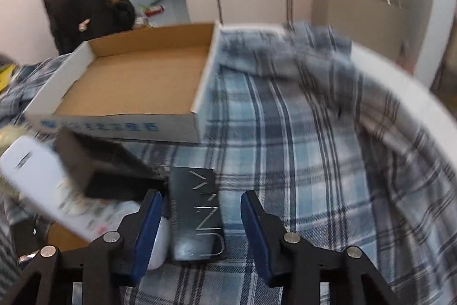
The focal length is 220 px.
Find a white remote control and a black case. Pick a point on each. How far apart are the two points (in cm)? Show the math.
White remote control: pixel (45, 183), depth ≈ 12.4 cm
Black case: pixel (198, 214), depth ≈ 13.6 cm
Difference across the image ≈ 10.8 cm
Depth difference = 13.6 - 12.4 = 1.2 cm
Straight-line distance = √(difference across the image² + depth difference²) = √(10.8² + 1.2²) = 10.9 cm
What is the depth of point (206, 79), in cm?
19.6
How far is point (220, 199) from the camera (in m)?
0.163
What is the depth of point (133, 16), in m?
1.287
